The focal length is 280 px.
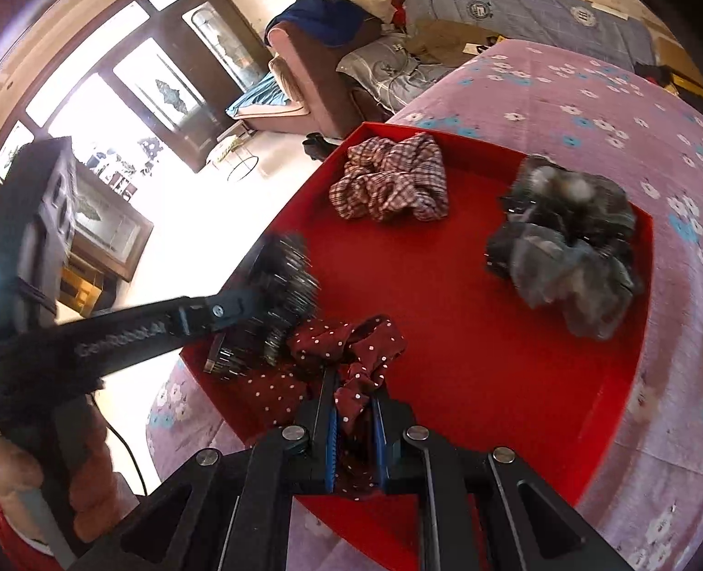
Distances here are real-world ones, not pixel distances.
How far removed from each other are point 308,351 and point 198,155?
11.311ft

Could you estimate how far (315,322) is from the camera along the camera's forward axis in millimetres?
139

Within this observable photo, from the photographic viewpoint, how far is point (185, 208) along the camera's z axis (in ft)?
7.688

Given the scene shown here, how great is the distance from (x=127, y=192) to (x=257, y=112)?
304.7 centimetres

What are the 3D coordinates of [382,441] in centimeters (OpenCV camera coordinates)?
(0.9, 4.4, 7.1)

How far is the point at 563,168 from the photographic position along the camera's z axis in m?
0.117

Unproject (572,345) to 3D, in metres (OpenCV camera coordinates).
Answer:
(0.119, 0.030, 0.115)

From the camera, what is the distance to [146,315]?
72mm

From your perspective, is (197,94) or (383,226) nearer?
(383,226)

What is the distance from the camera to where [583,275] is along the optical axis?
91mm

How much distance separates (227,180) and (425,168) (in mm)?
2487

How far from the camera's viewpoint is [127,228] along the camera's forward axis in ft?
7.491

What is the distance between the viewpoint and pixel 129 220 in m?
2.303

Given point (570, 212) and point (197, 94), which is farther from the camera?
point (197, 94)

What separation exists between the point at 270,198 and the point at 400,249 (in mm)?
1735

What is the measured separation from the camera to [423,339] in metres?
0.150

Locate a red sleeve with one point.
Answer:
[16,542]

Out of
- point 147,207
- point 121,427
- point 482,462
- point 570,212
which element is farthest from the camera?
point 147,207
